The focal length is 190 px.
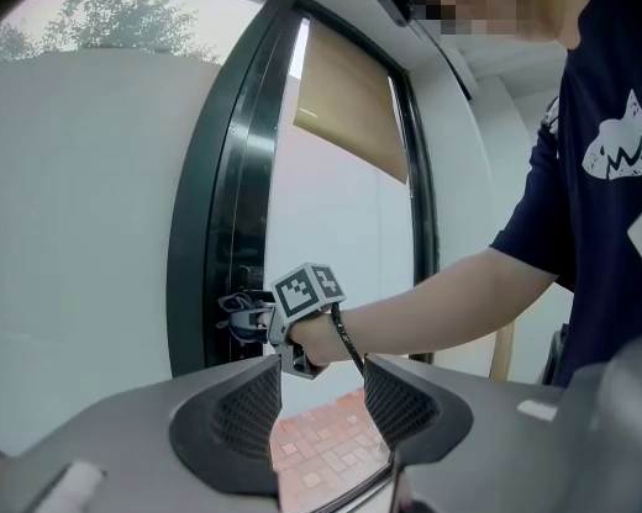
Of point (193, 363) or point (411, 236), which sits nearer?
point (193, 363)

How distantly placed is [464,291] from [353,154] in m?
0.592

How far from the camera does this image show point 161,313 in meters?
0.259

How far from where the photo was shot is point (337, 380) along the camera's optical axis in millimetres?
501

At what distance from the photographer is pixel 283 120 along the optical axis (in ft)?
1.502

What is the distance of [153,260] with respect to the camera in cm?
26.0

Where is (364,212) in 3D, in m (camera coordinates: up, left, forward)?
(0.151, -0.149, 0.622)

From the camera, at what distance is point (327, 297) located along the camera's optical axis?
0.237 metres

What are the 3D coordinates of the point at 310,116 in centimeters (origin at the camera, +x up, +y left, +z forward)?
(43.0, 3.1, 50.2)

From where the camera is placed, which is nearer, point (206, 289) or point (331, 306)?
point (331, 306)

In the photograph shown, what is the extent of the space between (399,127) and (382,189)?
0.494 m

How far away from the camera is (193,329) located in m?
0.266

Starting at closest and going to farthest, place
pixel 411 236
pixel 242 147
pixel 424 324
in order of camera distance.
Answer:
pixel 424 324, pixel 242 147, pixel 411 236

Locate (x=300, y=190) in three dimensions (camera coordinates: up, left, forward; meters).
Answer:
(0.176, 0.053, 0.481)

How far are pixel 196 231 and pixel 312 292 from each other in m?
0.225

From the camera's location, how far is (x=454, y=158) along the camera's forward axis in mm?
794

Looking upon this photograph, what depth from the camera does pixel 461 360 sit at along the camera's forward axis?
27.34 inches

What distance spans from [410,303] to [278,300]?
17.3 cm

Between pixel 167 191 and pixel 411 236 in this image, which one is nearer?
pixel 167 191

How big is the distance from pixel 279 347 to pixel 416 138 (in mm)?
1189

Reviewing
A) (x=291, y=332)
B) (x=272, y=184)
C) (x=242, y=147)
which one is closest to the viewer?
(x=291, y=332)

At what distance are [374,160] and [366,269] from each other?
1.403 feet

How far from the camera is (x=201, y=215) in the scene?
0.289m
